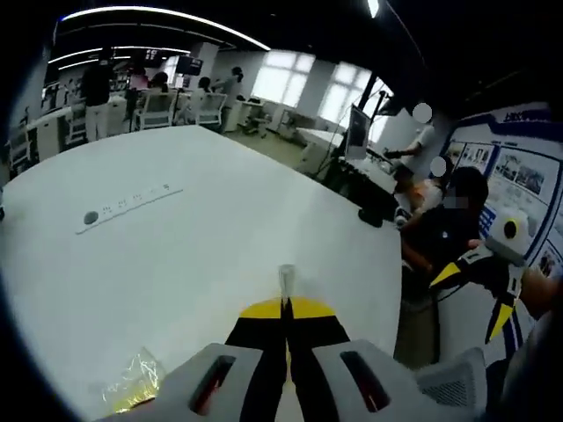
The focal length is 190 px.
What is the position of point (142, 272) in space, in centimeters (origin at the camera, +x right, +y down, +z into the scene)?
(-21.6, 9.3, 21.0)

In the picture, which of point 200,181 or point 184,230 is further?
point 200,181

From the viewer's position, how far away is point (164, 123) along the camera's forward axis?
2.073 metres

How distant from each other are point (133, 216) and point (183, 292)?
7.92 inches

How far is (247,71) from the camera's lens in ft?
14.910

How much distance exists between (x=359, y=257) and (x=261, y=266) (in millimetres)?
242

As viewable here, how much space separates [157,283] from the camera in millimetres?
210

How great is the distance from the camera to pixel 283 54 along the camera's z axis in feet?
13.040

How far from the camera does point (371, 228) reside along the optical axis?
21.95 inches

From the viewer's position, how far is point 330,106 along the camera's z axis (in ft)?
13.508

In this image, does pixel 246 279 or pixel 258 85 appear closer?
pixel 246 279

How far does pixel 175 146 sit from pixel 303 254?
2.051 ft

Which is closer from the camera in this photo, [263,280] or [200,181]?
[263,280]

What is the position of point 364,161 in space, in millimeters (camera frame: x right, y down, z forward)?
(426, -267, 907)

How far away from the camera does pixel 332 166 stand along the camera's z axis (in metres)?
0.892

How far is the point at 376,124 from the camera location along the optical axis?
373.9 cm

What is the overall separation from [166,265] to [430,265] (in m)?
0.934
